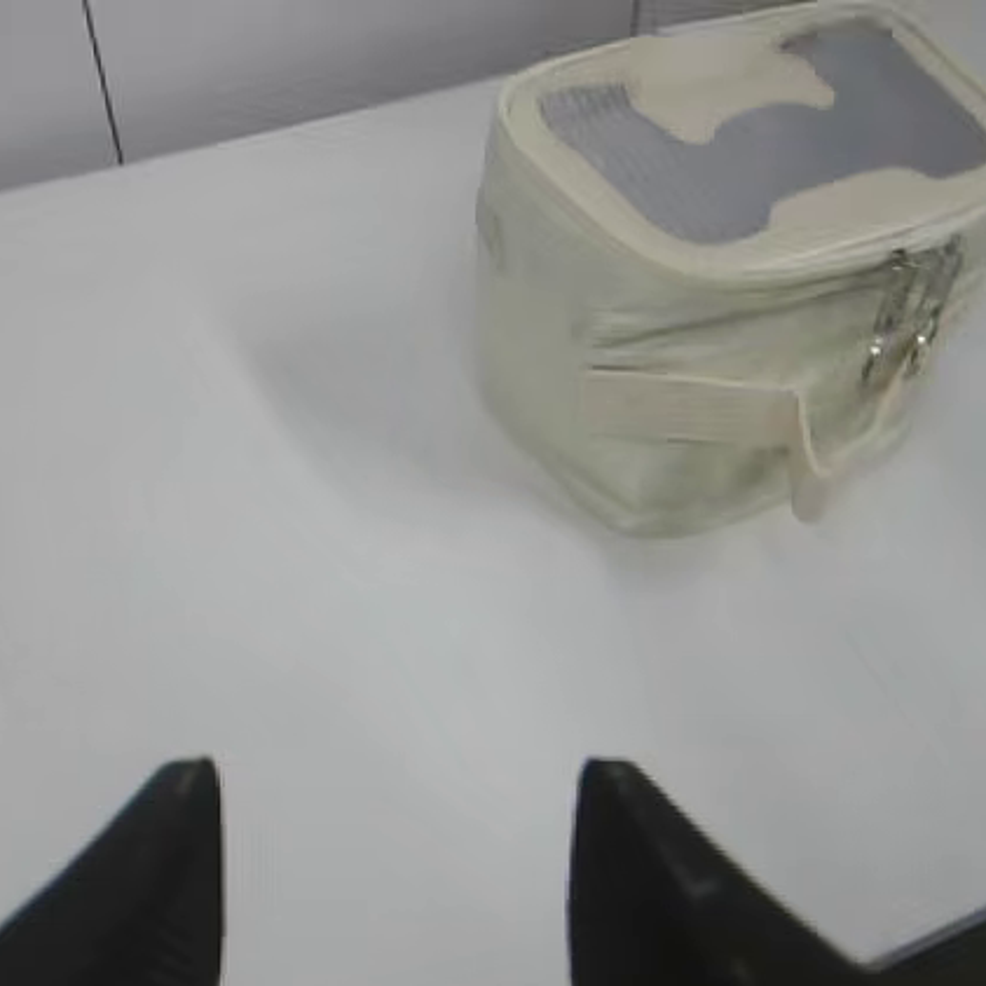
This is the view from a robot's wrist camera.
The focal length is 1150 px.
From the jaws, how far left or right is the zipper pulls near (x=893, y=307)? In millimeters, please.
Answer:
Roughly 176 millimeters right.
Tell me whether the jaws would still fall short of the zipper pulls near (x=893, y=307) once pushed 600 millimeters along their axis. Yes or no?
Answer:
no
